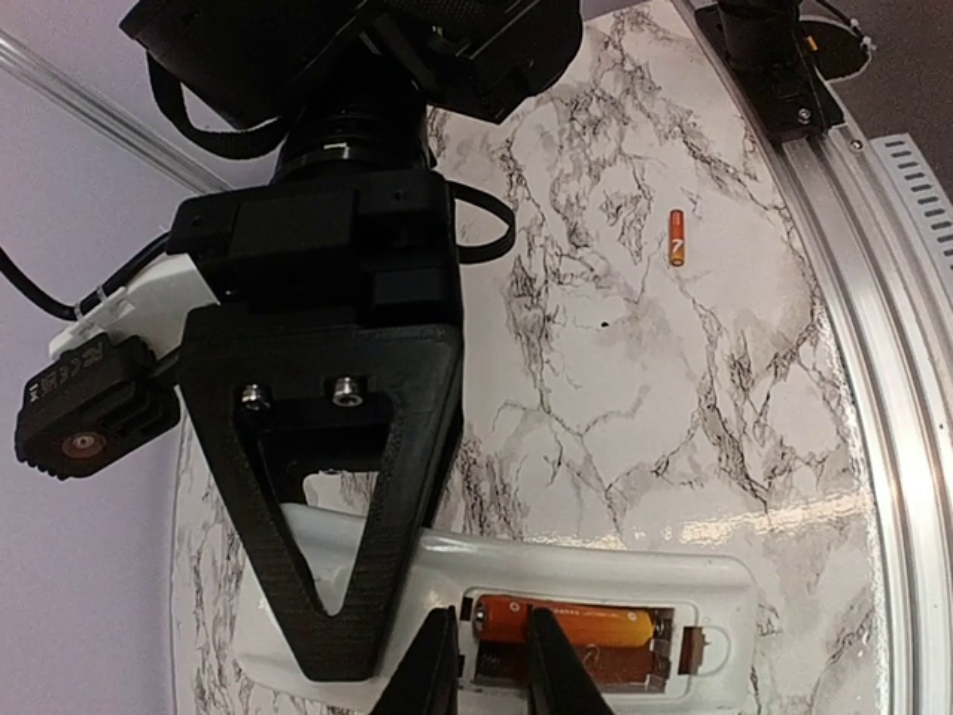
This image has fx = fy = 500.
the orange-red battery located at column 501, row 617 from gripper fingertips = 0.006 m
